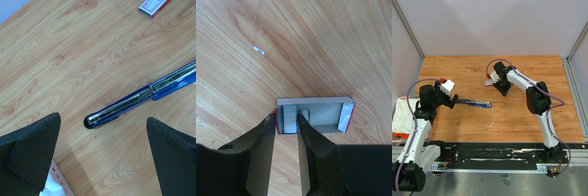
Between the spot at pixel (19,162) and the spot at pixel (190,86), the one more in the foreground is the spot at pixel (19,162).
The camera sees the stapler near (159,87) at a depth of 0.283 m.
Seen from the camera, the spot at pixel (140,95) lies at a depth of 0.293 m.
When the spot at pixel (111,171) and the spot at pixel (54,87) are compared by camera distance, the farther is the spot at pixel (54,87).
